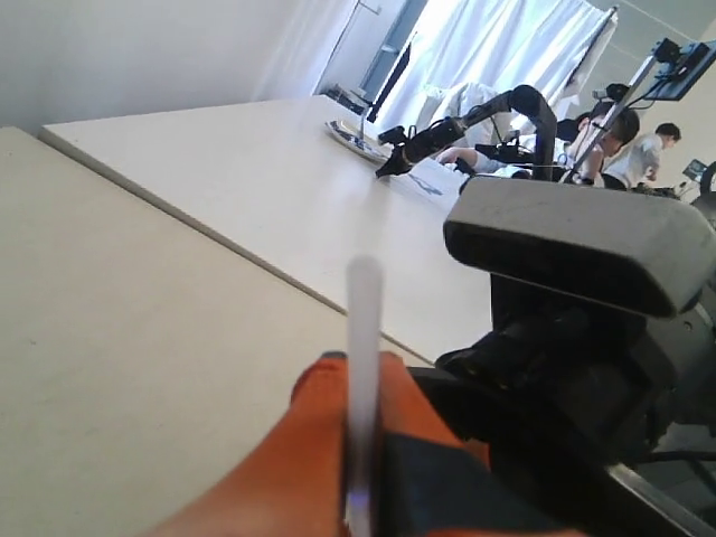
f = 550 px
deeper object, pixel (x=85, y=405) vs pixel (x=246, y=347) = pixel (x=246, y=347)
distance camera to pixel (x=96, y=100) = 102.5 cm
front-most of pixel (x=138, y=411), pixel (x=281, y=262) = pixel (x=138, y=411)
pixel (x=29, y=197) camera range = 64.7 cm
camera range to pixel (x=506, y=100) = 125.7 cm
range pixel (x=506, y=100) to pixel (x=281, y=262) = 73.3 cm
